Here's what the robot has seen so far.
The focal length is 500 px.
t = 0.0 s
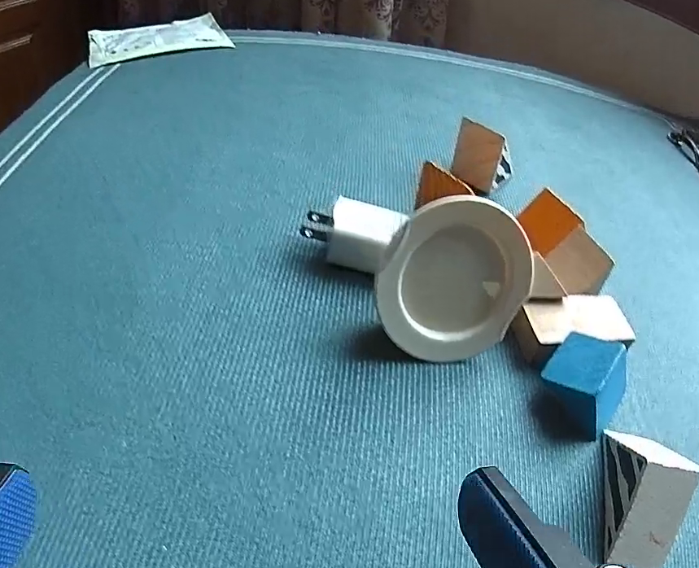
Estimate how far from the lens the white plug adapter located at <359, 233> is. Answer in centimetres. 22 cm
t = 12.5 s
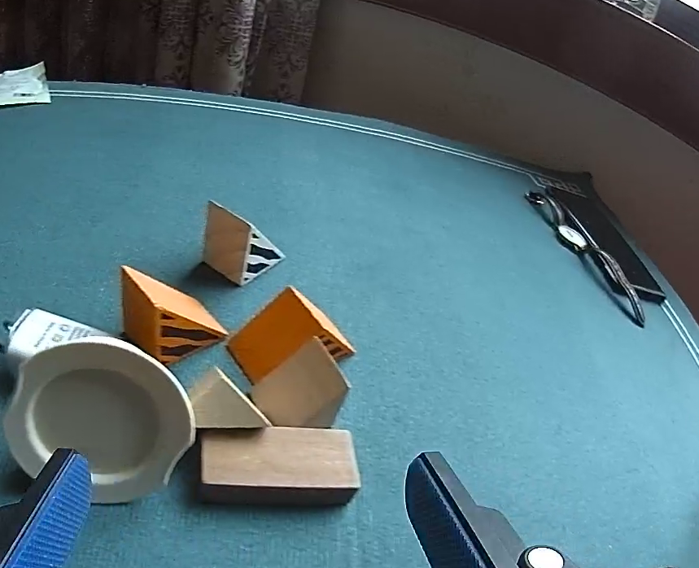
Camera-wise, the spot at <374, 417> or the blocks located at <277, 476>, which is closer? The blocks located at <277, 476>
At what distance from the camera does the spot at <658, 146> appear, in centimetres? 53 cm
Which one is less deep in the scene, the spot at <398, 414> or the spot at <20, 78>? The spot at <398, 414>
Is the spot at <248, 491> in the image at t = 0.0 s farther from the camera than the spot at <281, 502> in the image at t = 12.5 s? No
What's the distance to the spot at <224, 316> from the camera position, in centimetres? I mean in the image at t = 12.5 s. 25 cm
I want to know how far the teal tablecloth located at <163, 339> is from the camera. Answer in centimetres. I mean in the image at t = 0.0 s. 19 cm
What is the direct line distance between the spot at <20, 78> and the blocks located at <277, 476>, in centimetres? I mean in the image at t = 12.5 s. 50 cm
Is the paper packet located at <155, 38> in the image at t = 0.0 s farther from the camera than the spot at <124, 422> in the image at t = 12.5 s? Yes
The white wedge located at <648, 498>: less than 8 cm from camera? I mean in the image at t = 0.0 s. No
